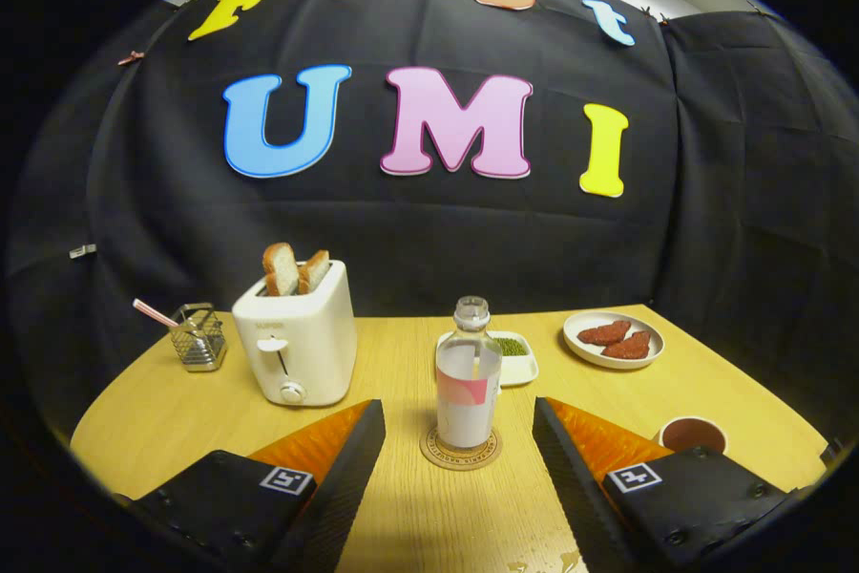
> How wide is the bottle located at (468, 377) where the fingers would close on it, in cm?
about 5.3 cm
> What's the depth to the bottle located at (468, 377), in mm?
about 238 mm
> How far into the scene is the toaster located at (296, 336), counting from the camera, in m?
about 0.297 m
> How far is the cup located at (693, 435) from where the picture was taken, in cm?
about 20.0 cm
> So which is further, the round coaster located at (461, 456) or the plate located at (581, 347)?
the plate
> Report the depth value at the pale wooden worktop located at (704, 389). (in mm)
about 360 mm
